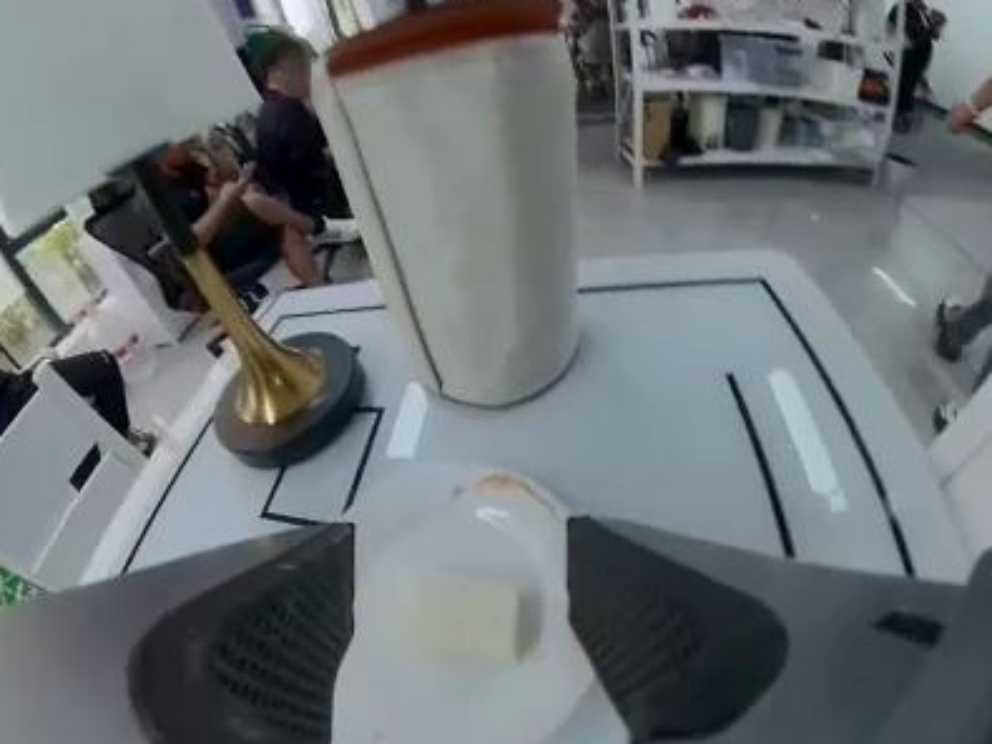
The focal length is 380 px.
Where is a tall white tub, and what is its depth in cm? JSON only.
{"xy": [463, 202], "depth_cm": 17.2}
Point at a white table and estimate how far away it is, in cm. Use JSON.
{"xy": [724, 378], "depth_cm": 23.6}
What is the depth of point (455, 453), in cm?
24.9
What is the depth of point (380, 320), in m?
0.378
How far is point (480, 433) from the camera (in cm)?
25.6
